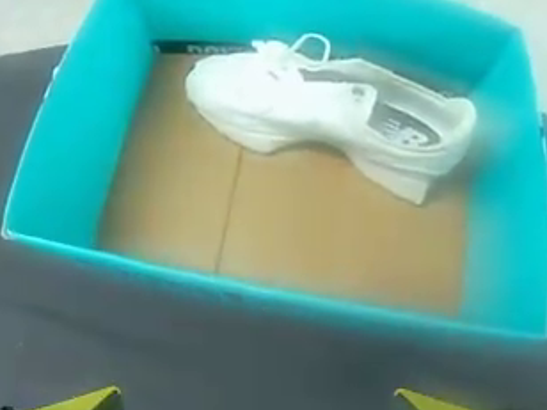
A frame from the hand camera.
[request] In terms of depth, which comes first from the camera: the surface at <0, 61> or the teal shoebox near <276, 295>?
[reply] The teal shoebox near <276, 295>
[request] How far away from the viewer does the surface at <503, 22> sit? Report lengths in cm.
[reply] 27.8 cm
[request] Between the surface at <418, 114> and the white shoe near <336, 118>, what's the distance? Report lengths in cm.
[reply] 9.7 cm
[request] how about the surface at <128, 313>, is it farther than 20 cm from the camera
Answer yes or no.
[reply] Yes
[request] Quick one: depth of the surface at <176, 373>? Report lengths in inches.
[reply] 13.5 in
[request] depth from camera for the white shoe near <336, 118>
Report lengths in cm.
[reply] 31.4 cm
